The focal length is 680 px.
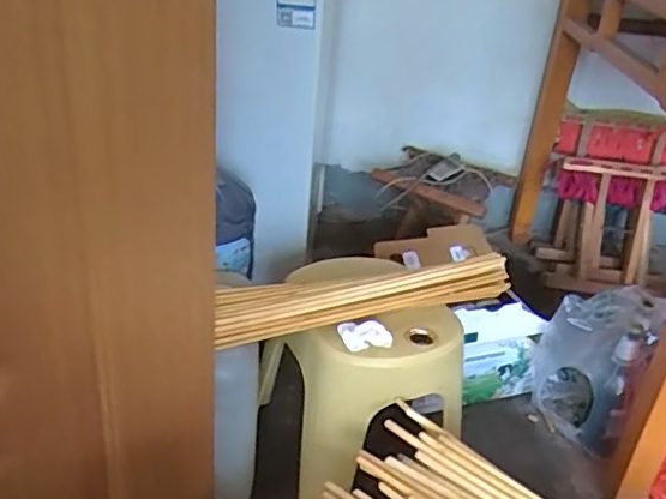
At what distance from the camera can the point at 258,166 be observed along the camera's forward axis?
5.332 feet

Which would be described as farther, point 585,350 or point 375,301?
point 585,350

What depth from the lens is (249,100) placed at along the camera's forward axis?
1.432 meters

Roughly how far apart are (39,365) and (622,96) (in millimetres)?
1585

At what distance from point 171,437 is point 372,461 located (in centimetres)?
23.8

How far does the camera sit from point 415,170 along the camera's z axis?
1.708 metres

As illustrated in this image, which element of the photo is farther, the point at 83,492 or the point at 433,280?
the point at 433,280

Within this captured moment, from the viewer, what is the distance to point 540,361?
1277 millimetres

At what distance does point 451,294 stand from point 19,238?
0.606 m

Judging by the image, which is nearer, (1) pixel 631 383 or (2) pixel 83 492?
(2) pixel 83 492

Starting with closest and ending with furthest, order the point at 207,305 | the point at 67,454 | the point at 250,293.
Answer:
1. the point at 67,454
2. the point at 207,305
3. the point at 250,293

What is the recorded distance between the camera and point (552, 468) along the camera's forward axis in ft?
3.856

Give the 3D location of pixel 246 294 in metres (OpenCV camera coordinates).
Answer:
(-0.115, 0.060, 0.905)

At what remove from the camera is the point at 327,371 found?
90.2 cm

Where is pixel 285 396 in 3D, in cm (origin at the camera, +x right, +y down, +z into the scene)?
(-8.9, 27.5, 127.0)

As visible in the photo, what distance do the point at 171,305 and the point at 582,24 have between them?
48.51 inches

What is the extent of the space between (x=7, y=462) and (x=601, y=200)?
1.388 metres

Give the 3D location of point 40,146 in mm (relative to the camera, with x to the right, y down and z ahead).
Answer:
(-257, -90, 600)

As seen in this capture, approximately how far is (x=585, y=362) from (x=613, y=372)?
0.167ft

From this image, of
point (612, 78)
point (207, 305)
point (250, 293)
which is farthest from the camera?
point (612, 78)

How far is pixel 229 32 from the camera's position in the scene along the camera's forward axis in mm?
1249

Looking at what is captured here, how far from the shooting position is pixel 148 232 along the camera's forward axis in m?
0.741

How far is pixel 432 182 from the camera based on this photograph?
1.615 meters
